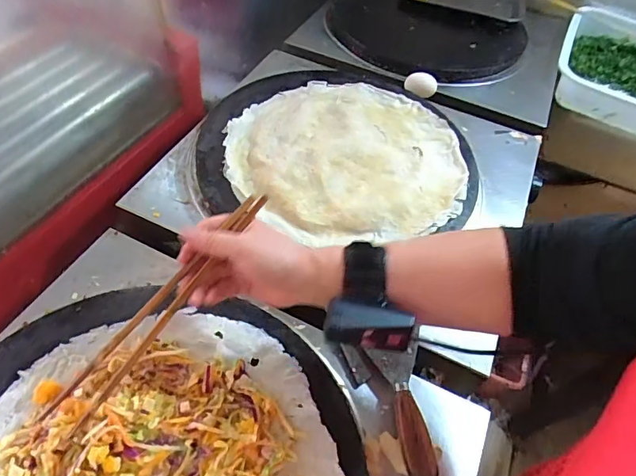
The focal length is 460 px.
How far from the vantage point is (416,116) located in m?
0.691

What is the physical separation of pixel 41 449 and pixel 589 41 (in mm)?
1141

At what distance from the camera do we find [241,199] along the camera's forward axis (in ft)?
1.863

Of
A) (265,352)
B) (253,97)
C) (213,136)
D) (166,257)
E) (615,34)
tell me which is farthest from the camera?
(615,34)

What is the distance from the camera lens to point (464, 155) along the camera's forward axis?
0.653 metres

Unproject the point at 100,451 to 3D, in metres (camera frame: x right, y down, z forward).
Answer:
(-0.178, 0.175, 0.375)

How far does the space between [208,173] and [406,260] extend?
0.315 metres

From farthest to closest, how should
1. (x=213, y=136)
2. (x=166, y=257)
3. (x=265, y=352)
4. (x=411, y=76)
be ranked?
(x=411, y=76) → (x=213, y=136) → (x=166, y=257) → (x=265, y=352)

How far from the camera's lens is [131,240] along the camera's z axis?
567 mm

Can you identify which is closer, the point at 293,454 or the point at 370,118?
the point at 293,454

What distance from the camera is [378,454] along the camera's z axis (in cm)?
44.7

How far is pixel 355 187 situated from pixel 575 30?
2.348 ft

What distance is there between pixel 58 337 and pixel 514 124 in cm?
72.4

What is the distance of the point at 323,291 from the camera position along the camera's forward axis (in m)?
0.398

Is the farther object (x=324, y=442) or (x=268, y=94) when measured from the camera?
(x=268, y=94)

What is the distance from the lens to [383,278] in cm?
39.7

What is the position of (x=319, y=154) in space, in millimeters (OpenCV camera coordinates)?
(2, -113, 611)

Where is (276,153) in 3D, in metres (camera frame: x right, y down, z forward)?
(-0.056, -0.114, 0.611)

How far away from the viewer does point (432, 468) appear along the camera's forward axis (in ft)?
1.394

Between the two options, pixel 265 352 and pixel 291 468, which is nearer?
pixel 291 468

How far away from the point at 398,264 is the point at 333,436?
17.1 cm

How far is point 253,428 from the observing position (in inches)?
16.11

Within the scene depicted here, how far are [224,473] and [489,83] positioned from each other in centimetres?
75.5
